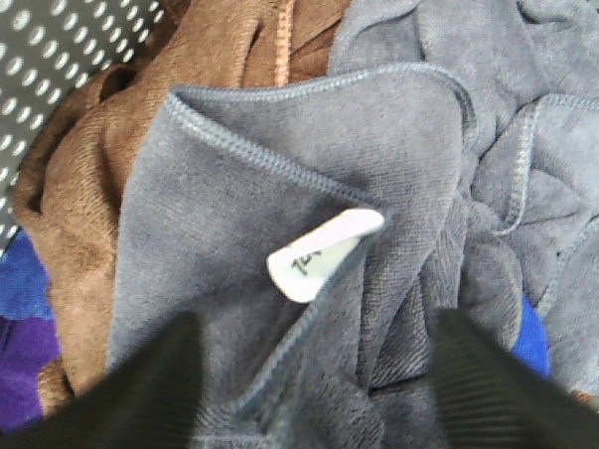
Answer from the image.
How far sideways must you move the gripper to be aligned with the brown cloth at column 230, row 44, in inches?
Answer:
left by 1.1in
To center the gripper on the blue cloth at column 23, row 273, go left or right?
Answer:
left
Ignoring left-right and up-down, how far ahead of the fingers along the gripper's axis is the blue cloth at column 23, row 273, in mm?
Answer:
roughly 72mm
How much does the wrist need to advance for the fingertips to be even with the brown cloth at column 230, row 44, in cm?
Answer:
roughly 8.1cm
